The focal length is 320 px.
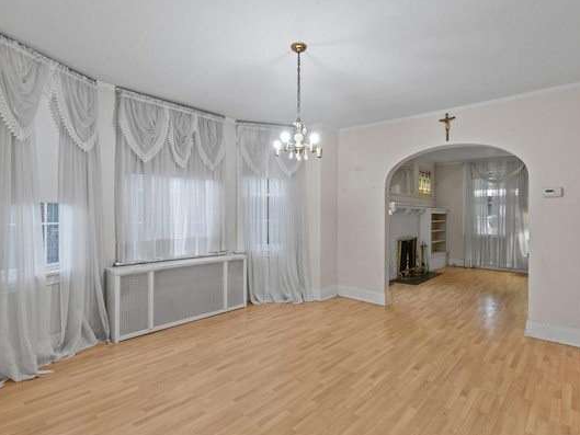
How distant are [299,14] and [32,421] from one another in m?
3.49

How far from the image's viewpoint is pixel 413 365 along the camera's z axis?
3.09 m

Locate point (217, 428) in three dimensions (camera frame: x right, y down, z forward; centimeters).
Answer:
(-48, 144, 227)

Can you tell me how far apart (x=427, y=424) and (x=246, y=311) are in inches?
123

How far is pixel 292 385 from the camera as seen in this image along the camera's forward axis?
2803mm

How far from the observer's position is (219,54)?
3.05 m

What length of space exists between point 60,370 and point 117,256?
1.31 meters

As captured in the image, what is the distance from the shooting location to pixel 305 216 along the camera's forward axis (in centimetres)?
556

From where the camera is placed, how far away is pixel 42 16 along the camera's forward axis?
2594mm

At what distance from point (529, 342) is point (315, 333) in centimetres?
249

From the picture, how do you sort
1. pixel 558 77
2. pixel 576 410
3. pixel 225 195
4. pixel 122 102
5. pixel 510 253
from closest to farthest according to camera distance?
pixel 576 410 < pixel 558 77 < pixel 122 102 < pixel 225 195 < pixel 510 253

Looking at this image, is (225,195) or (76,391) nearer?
(76,391)

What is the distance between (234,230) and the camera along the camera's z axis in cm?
530

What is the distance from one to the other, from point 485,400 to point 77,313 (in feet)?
13.0

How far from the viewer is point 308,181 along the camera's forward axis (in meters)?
5.62

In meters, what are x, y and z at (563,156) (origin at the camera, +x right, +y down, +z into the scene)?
(3.20, -0.72, 3.54)

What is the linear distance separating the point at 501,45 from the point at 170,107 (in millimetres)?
3877

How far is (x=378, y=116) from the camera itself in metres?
4.91

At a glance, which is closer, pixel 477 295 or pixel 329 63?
pixel 329 63

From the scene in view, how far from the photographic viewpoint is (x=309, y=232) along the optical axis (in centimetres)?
563

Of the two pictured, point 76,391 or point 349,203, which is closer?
point 76,391

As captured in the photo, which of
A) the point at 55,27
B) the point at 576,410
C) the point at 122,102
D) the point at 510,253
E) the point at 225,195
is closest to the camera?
the point at 576,410

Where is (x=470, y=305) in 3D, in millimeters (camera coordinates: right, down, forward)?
(2935, 1417, 5045)
